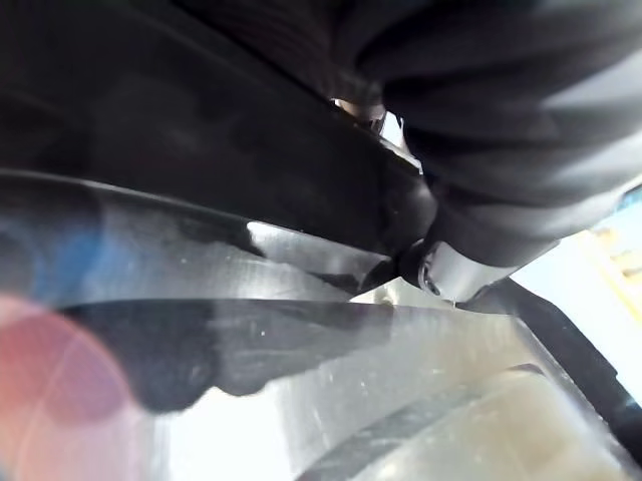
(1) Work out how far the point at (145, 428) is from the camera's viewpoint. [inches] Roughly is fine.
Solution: Estimated at 5 inches.
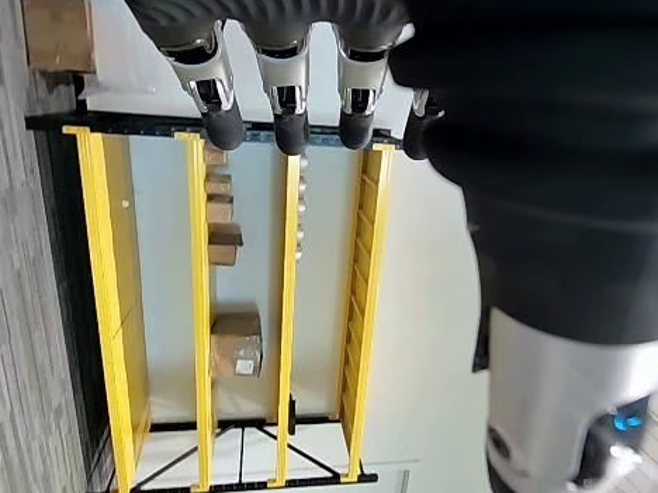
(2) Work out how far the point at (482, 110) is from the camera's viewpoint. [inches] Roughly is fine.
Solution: Estimated at 3 inches.
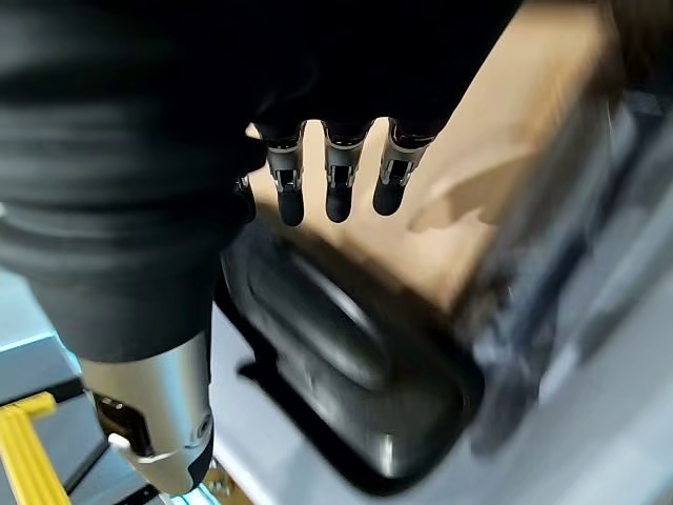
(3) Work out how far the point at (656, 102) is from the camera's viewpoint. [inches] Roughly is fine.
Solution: Estimated at 7 inches.
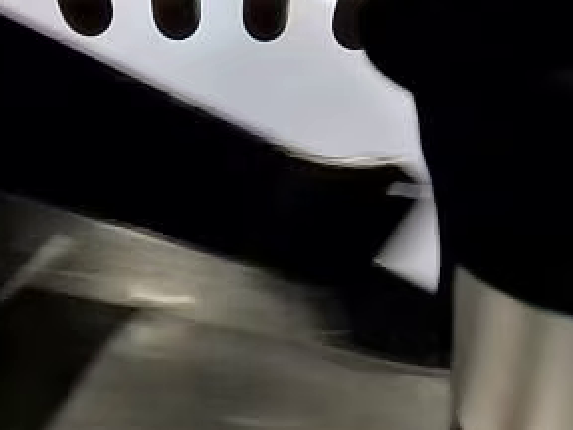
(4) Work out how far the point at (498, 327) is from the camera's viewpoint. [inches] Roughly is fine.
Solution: Estimated at 4 inches.
